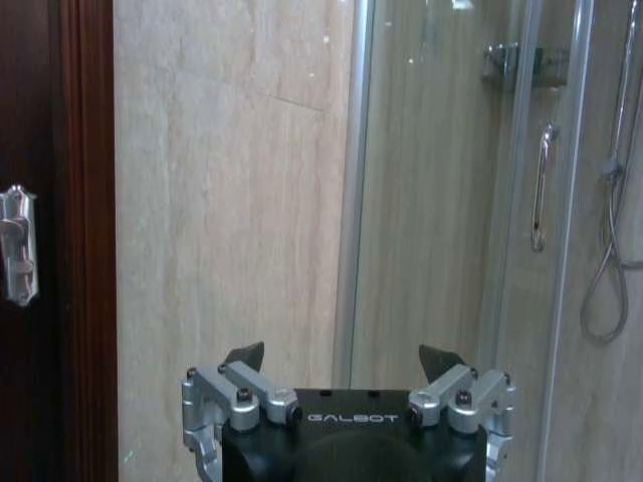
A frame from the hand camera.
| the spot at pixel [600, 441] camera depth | 43.6 inches |
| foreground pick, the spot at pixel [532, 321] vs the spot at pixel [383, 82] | the spot at pixel [532, 321] |
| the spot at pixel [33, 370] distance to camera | 22.3 inches |
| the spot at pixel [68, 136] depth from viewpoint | 19.2 inches |
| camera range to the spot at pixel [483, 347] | 23.5 inches |
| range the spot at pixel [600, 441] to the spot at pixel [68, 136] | 62.5 inches |
